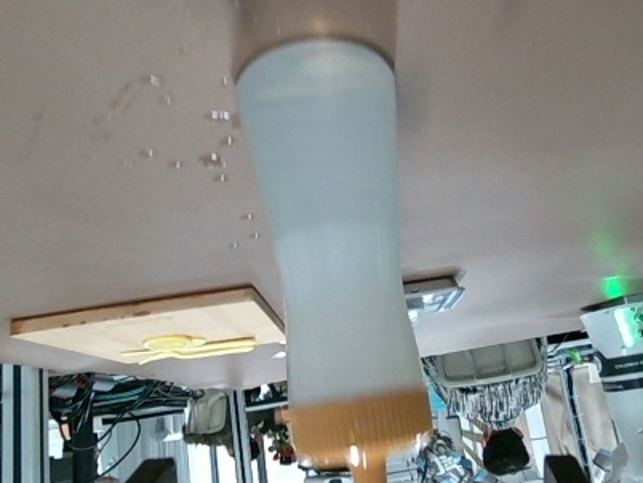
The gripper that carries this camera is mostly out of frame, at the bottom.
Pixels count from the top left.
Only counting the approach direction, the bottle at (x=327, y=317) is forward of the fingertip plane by 63 millimeters.
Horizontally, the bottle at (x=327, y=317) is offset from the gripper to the left.
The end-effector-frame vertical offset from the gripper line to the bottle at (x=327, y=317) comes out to 24 millimeters up.
